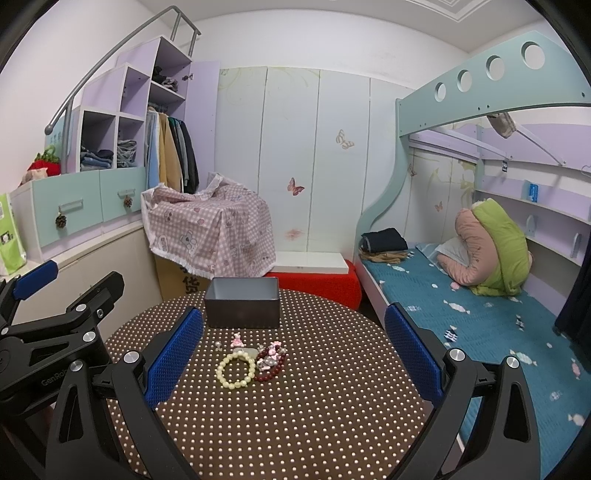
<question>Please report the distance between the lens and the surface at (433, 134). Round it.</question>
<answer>It's about 142 cm away.</answer>
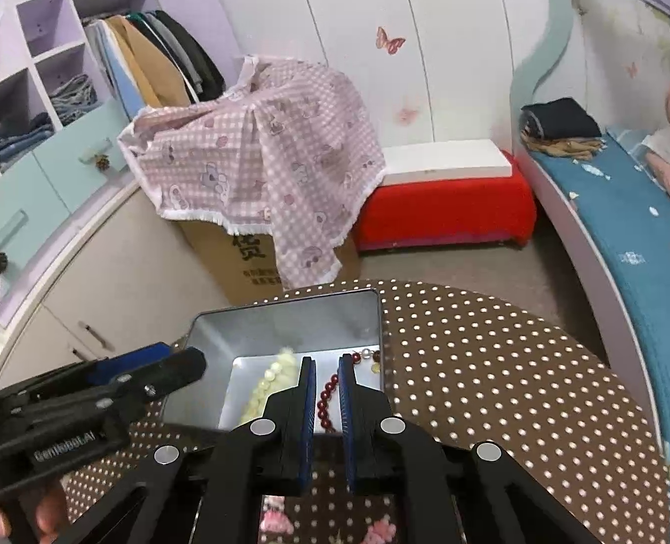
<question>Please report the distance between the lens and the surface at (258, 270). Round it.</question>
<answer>It's about 100 cm away.</answer>
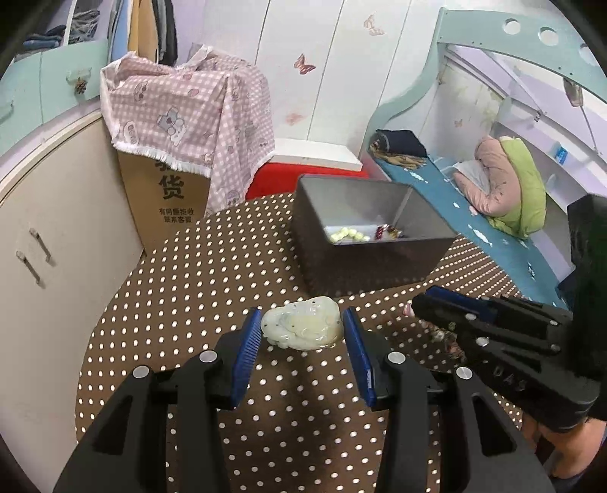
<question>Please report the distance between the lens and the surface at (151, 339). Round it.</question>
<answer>It's about 15 cm away.</answer>
